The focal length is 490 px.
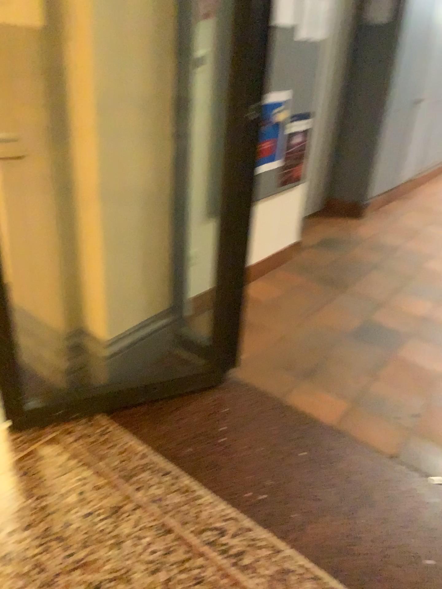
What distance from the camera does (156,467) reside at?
5.80 feet

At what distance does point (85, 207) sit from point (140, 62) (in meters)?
0.55

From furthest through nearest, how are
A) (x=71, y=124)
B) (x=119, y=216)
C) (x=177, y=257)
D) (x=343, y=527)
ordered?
(x=177, y=257) > (x=119, y=216) > (x=71, y=124) > (x=343, y=527)

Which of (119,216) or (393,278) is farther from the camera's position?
(393,278)

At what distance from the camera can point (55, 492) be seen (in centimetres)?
164

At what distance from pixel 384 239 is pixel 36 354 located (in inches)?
119

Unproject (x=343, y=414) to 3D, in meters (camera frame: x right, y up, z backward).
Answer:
(0.52, -0.53, -2.08)

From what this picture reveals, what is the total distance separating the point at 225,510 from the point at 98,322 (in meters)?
0.91

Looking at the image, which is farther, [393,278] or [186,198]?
[393,278]

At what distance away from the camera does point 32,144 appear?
1833 mm

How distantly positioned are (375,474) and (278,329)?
100 centimetres

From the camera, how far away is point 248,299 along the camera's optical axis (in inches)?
115

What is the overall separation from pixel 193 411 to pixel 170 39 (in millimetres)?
1459

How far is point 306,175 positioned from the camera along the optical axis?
3.41 m

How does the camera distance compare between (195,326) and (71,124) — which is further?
(195,326)

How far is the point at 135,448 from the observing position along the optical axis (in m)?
1.84

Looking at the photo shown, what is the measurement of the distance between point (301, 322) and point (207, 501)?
1.30 metres

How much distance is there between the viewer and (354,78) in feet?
13.4

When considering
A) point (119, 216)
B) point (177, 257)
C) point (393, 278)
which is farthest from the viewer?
point (393, 278)

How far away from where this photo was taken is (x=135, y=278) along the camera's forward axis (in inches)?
83.0

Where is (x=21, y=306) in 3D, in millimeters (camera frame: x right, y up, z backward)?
(-895, -80, -2203)

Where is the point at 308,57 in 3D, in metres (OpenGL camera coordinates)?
(0.50, 1.32, -2.80)

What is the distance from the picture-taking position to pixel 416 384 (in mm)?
2301
